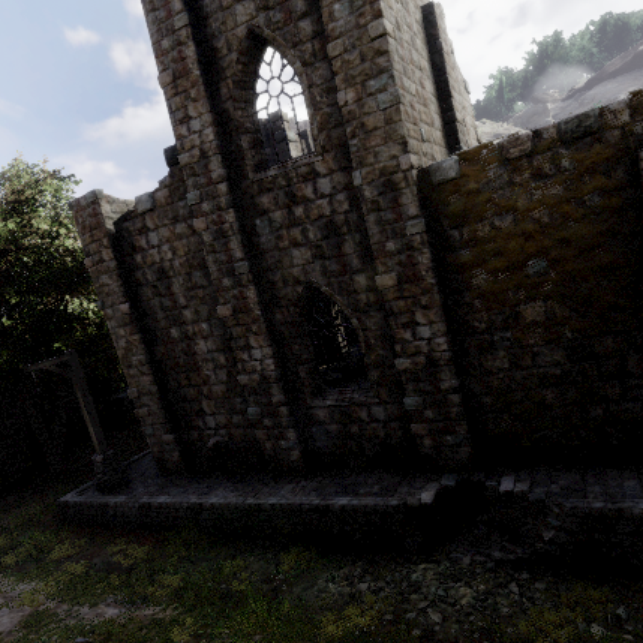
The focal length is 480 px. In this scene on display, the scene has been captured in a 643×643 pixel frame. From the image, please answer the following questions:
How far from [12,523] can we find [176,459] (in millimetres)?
6448

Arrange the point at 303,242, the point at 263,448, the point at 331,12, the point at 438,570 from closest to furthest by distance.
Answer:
the point at 438,570 → the point at 331,12 → the point at 303,242 → the point at 263,448

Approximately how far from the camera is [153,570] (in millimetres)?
11965

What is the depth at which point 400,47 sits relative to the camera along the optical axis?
10.6 meters

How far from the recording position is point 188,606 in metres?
10.0

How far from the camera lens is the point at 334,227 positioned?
11579 mm

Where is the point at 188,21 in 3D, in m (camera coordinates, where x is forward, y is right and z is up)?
(11.99, -3.13, 7.10)

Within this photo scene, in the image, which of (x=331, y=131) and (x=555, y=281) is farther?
(x=331, y=131)

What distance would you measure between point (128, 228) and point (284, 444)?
7.87m

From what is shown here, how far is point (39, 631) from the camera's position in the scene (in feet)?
34.6

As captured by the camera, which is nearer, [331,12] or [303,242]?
[331,12]

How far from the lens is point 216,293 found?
1320cm

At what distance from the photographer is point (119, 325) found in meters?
15.4

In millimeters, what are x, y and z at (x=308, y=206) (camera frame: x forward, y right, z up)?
(11800, -294, 2765)

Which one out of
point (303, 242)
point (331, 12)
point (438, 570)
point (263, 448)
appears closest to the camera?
point (438, 570)

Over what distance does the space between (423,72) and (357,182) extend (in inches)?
192

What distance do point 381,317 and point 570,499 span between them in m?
5.53

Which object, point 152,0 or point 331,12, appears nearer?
point 331,12

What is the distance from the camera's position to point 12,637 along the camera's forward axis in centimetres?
1060

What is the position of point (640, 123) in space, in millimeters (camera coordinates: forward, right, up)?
(8431, 5710, 3515)

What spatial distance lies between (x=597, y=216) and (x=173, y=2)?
10918 millimetres

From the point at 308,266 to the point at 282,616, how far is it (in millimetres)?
7718

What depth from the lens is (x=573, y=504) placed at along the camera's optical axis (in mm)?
8441
